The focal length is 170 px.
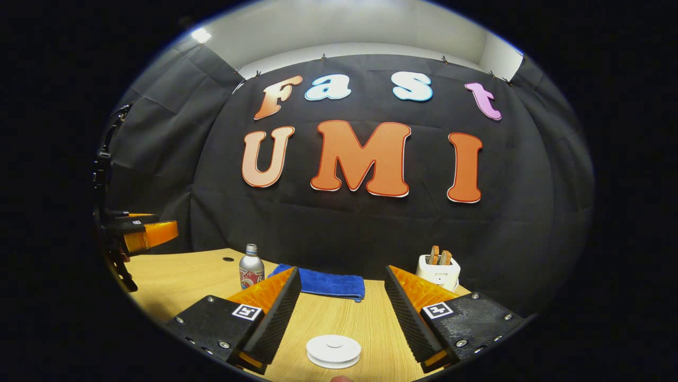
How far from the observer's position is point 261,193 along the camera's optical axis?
69.7 centimetres

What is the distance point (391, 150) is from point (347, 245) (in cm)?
43.6

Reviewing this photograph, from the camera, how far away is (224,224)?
73.6 centimetres

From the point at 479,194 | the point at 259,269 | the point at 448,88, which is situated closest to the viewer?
the point at 259,269

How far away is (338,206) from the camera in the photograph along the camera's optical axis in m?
0.629

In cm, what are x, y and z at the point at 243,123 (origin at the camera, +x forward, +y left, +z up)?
(77.1, 54.7, 46.5)

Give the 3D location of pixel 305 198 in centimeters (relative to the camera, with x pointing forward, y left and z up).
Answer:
(65.6, 13.5, -1.1)

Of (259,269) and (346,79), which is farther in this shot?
(346,79)

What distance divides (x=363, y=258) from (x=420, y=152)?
502 mm

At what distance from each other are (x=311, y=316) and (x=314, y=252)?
324mm

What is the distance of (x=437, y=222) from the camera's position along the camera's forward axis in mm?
543

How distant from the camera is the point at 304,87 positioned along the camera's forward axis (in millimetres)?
742

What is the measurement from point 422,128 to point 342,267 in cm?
70.6

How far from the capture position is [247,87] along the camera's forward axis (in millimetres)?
844

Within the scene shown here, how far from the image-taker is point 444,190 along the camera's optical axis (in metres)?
0.537

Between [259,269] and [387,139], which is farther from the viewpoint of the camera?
[387,139]

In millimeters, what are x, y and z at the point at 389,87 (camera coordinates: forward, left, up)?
(635, -242, 596)

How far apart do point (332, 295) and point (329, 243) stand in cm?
23.3

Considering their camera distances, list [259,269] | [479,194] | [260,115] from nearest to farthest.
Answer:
1. [259,269]
2. [479,194]
3. [260,115]

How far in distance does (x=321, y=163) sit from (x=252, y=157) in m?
0.363

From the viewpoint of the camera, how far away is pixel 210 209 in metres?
0.731

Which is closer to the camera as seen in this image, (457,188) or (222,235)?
(457,188)

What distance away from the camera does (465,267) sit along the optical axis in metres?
0.493
